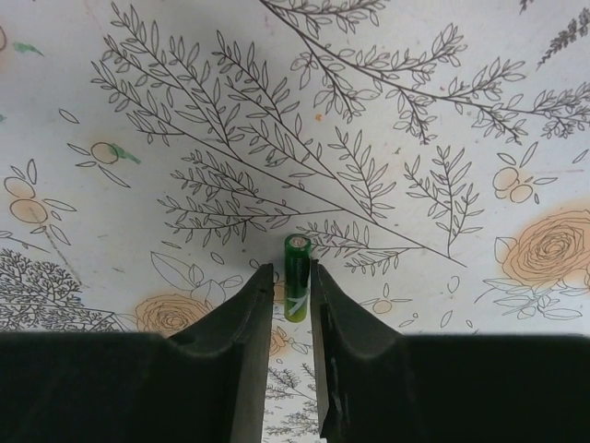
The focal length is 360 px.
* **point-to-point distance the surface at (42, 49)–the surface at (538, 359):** 131 mm
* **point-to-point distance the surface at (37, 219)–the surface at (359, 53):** 129 mm
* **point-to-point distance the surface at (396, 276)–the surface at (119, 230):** 116 mm
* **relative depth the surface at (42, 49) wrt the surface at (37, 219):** -34 mm
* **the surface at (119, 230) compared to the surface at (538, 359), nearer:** the surface at (538, 359)
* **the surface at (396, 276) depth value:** 158 mm
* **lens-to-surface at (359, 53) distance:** 104 mm
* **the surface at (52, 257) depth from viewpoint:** 146 mm
